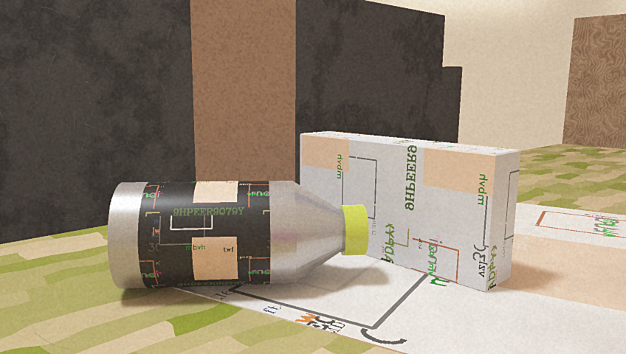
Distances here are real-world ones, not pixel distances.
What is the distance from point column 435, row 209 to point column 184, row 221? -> Approximately 14.5 cm
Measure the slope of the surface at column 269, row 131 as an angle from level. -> Approximately 90 deg
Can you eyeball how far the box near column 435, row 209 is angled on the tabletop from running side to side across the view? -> Approximately 45 deg
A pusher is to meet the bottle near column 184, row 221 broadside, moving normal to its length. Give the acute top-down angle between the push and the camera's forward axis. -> Approximately 6 deg
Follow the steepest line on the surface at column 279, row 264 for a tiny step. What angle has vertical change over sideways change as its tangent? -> Approximately 70 deg
